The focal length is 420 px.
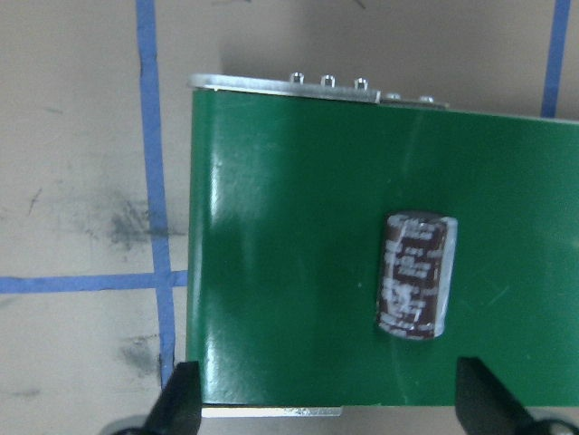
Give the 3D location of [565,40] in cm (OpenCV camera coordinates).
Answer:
(16.9, -10.9, 25.7)

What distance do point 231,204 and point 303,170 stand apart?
0.036 metres

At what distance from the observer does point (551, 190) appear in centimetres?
20.5

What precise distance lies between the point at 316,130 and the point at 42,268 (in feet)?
0.623

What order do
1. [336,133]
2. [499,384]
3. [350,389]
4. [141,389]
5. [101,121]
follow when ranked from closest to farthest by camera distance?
[499,384]
[336,133]
[350,389]
[101,121]
[141,389]

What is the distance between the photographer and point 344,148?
0.617 feet

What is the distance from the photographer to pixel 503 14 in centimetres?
25.0

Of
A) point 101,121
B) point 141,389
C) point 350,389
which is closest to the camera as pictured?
point 350,389

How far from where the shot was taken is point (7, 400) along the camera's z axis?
0.270 meters

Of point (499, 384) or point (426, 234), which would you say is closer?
point (499, 384)

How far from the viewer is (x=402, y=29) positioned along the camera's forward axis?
24.6cm

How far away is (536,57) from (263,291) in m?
0.220

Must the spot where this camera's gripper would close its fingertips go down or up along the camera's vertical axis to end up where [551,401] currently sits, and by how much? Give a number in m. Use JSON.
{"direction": "down", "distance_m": 0.041}

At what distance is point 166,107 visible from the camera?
0.242m

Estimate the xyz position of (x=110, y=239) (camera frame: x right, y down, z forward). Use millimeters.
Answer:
(-111, 14, 255)

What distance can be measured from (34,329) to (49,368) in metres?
0.028

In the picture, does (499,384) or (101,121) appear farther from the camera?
(101,121)

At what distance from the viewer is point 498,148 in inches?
7.77

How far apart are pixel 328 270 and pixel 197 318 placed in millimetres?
66

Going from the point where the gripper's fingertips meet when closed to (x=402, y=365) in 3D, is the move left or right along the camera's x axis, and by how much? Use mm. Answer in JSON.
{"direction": "right", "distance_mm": 43}

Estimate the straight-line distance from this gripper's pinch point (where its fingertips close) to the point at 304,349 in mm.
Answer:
45

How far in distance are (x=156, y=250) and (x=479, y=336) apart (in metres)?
0.191

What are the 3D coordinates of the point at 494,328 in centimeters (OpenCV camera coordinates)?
(10.3, 5.8, 21.5)

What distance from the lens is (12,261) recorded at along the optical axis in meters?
0.251

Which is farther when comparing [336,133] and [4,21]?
[4,21]

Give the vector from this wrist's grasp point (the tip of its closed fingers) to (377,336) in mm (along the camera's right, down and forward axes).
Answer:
(30, 1, 48)

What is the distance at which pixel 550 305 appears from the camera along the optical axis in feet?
0.713
